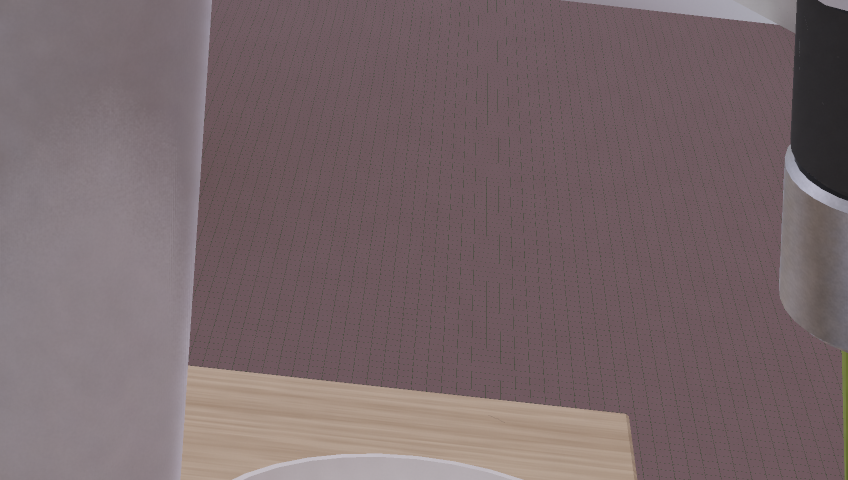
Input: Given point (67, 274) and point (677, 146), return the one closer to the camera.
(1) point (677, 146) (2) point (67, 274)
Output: 2
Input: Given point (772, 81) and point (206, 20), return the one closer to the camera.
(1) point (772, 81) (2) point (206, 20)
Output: 2
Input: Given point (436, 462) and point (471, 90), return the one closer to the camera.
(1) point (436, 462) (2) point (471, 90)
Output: 1
